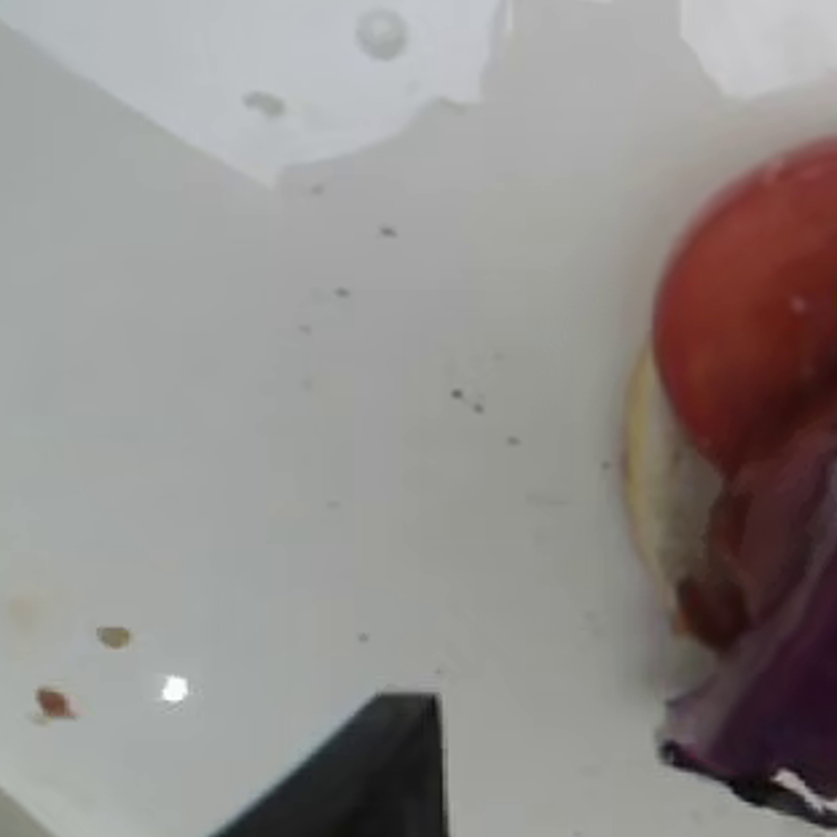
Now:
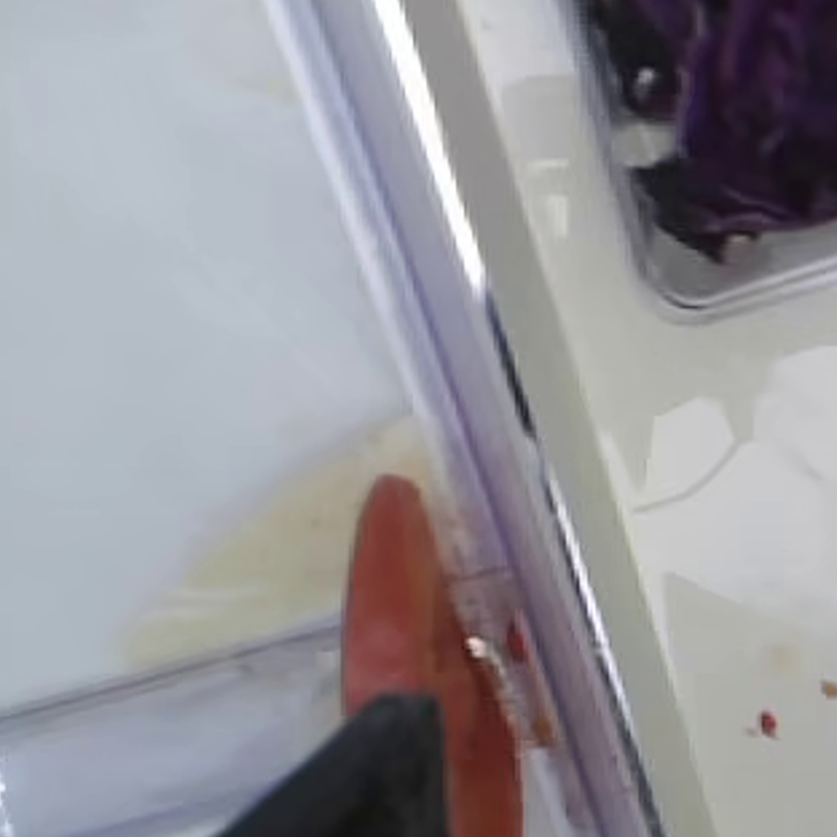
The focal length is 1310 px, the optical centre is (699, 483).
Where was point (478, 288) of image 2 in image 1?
out of view
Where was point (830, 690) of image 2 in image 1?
[106, 635]
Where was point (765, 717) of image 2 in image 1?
[48, 696]
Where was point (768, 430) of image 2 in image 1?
out of view
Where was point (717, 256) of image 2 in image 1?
out of view
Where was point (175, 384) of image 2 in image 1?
out of view
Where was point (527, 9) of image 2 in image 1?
out of view
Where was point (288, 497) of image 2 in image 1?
out of view
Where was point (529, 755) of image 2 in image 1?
out of view
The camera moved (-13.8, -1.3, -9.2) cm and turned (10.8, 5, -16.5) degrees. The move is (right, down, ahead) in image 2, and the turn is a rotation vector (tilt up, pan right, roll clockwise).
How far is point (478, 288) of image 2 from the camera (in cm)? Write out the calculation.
Same point in image 1: out of view, so can't triangulate
Depth by eye ≈ 25.0 cm
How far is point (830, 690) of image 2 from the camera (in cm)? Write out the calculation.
Same point in image 1: (106, 635)
Lens distortion: small
Without the rotation = (106, 635) rotated by (-10.8, -5, 16.5) degrees = (-114, 695)
Shift in x = -114 - 830 = -944 px
Pixels from centre = -114 - 699 = -813 px
Depth = (focal length * move right - pixels from centre * move ahead) / shift = (1310 * (-13.8) - (-813) * (-9.2)) / (-944) = (-18078 - 7479.6) / (-944) = -25557.6 / (-944) = 27.1 cm
